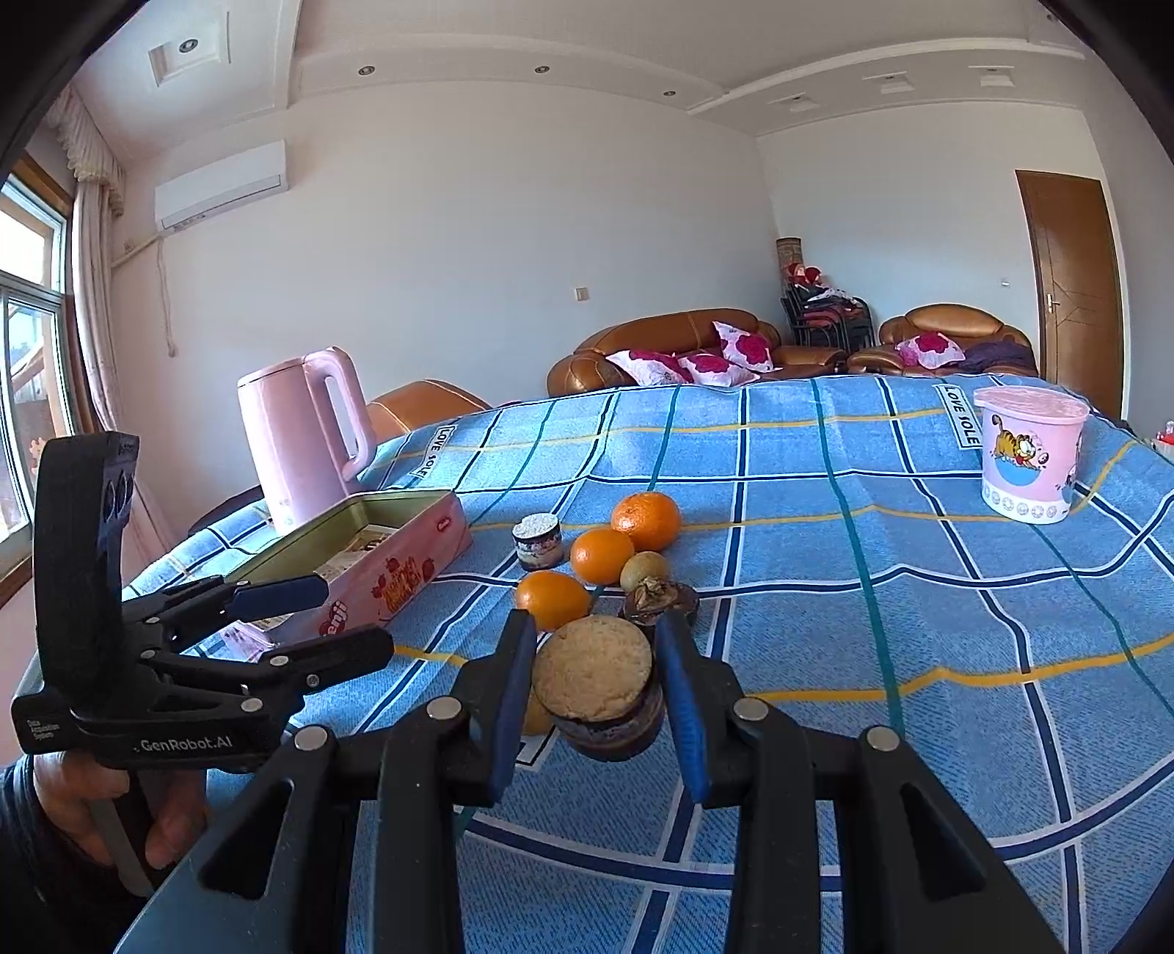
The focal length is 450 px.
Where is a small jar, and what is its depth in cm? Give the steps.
Position in the image: (540, 531)
Opposite edges: (515, 545), (561, 538)
Span in the image = sqrt((561 - 515)**2 + (545 - 538)**2) = 47 px
True span ~ 3.1 cm
Depth = focal length * true span / span in the image = 450 * 3.1 / 47 = 29.7 cm
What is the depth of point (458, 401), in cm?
134.0
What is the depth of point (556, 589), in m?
0.234
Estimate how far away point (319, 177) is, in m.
1.651
